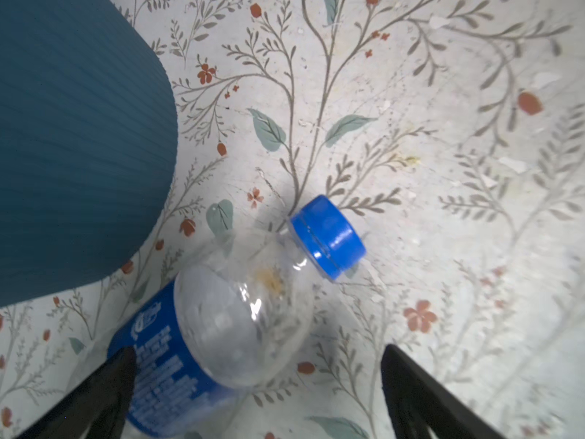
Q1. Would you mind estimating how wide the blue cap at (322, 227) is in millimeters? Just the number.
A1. 18

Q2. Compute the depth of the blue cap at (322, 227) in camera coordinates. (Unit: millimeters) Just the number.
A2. 92

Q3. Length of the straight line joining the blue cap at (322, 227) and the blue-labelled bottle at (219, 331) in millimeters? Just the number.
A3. 52

